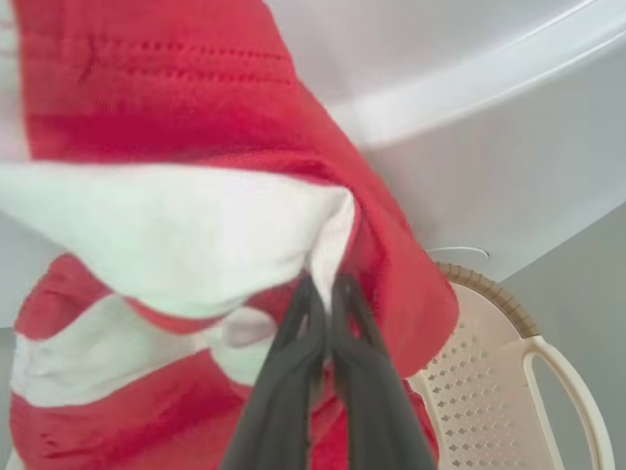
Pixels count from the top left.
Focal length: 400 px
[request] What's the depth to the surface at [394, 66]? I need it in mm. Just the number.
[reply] 137
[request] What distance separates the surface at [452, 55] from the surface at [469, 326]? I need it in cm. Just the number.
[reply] 18.9
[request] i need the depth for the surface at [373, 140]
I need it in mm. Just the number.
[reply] 157
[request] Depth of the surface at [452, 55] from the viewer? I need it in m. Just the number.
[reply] 0.133
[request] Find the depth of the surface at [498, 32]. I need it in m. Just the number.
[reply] 0.126
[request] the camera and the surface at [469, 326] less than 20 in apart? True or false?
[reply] true
